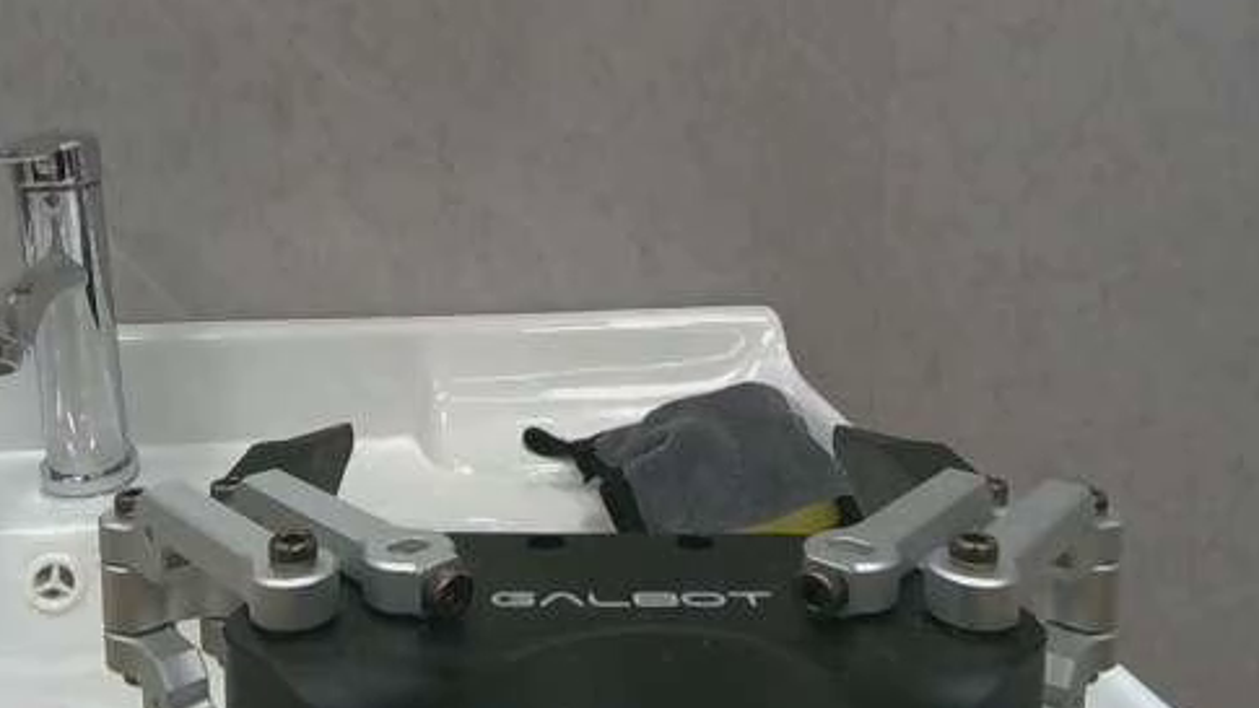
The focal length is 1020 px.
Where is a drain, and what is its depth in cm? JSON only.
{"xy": [53, 579], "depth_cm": 49.2}
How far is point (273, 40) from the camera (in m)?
0.588
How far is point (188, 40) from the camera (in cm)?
58.1
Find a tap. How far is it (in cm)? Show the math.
Pixel: (58, 198)
Opposite edges: (13, 142), (55, 493)
Apparent size = sqrt((55 - 13)**2 + (493 - 142)**2) = 354 px
Real size ~ 18.8 cm
Distance from the camera = focal length * real size / apparent size = 1020 * 18.8 / 354 = 54.2 cm
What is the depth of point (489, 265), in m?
0.628
